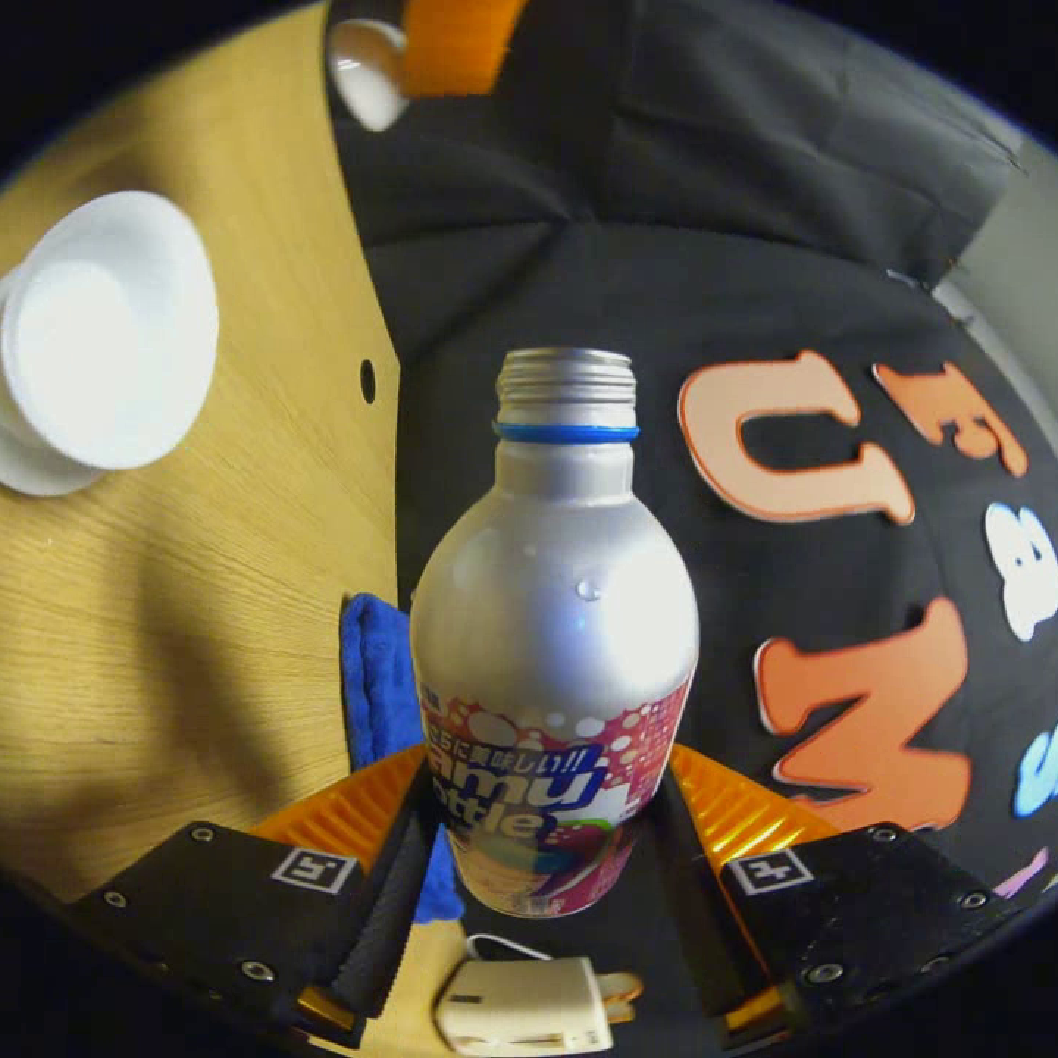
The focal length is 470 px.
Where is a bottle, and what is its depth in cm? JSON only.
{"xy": [554, 626], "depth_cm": 7.8}
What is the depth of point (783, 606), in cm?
42.7
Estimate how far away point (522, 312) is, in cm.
50.9
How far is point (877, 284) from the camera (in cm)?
49.1
